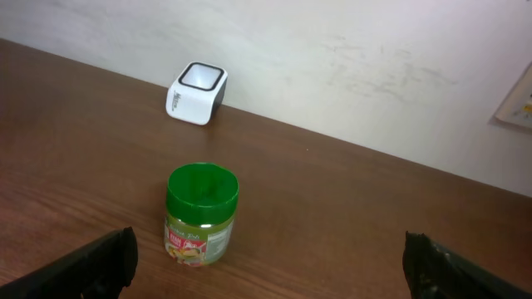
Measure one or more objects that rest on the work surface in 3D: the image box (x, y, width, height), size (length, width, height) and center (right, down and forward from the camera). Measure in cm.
- green lidded jar: [164, 163, 75, 104]; [6.2, 5.7, 8.6]; [-6.6, 6.9, 26.8] cm

